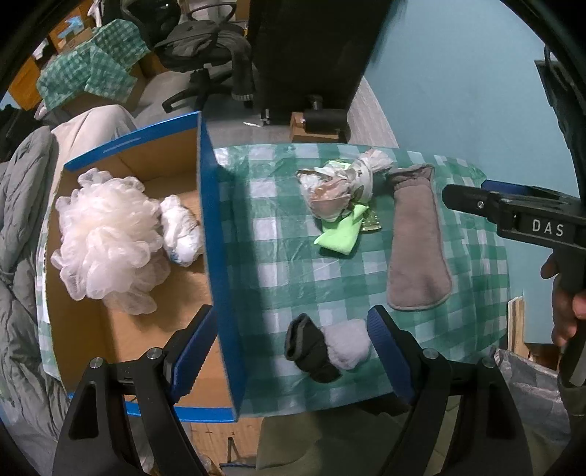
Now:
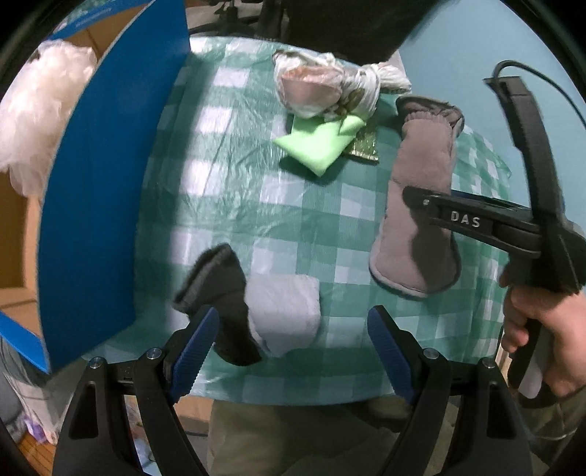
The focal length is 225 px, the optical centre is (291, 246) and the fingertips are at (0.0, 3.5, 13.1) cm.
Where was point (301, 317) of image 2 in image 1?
[359, 343]
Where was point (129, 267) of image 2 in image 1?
[239, 343]
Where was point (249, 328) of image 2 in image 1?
[329, 358]
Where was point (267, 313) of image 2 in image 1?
[341, 346]
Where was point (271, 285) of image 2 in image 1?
[339, 330]
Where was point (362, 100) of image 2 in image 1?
[363, 193]
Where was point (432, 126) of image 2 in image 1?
[416, 189]
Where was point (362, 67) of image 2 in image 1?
[357, 163]
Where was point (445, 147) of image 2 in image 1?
[428, 204]
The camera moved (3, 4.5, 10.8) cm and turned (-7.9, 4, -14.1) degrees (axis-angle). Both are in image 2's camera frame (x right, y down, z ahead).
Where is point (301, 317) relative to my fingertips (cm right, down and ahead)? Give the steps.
In image 1: (359, 343)
Lens distortion: too large to triangulate
Depth ≈ 13.7 cm
Right of the camera ≈ 0.6 cm
Down from the camera ≈ 4.5 cm
Offset = (right, down, depth) − fingertips = (0.6, 4.5, 13.7) − (0.0, 3.5, 13.1) = (0.6, 1.0, 0.6) cm
Would the fingertips close on that exact spot? maybe
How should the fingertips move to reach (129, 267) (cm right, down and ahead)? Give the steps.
In image 1: (239, 343)
Lens distortion: too large to triangulate
Depth ≈ 14.9 cm
Right of the camera ≈ -13.3 cm
Down from the camera ≈ 1.7 cm
Offset = (right, down, depth) − fingertips = (-13.3, 1.7, 14.9) − (0.0, 3.5, 13.1) = (-13.3, -1.8, 1.8) cm
Would the fingertips close on that exact spot? no
